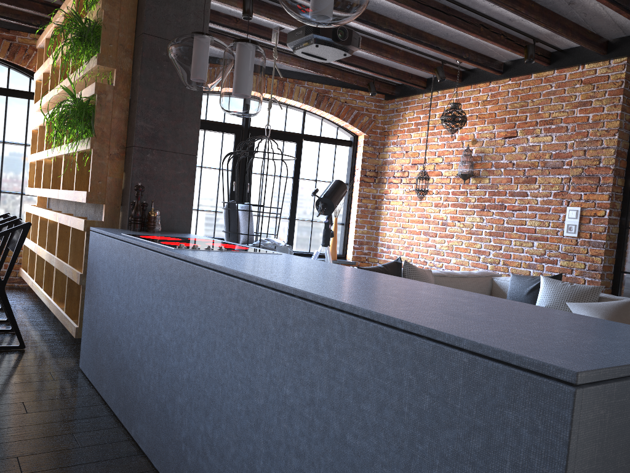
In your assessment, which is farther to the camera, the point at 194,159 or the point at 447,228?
the point at 447,228

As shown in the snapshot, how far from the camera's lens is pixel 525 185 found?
204 inches

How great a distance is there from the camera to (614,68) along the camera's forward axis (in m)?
4.54

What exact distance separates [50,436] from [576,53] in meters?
4.87

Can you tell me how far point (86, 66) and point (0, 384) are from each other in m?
1.98

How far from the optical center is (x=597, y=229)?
180 inches

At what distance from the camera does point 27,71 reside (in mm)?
5707

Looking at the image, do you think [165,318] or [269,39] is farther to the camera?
[269,39]

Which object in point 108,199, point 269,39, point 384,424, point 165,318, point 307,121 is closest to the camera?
point 384,424

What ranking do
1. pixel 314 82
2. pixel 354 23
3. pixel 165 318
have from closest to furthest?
1. pixel 165 318
2. pixel 354 23
3. pixel 314 82

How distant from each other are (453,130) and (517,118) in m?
0.61

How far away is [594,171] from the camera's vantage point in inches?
182

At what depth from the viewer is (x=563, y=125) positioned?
4.89 metres

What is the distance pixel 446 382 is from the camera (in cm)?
94

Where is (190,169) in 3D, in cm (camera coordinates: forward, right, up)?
(349, -80, 45)

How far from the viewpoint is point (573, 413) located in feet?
2.48

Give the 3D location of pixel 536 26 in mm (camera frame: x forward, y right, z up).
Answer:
(4402, 1790, 1724)

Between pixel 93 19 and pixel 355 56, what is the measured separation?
2892 millimetres

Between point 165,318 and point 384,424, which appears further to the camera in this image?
point 165,318

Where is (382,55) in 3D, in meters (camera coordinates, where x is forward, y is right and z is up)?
(5.18, 0.64, 1.75)

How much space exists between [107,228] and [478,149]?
3889mm

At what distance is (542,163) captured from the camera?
503cm

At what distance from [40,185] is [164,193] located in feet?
8.23
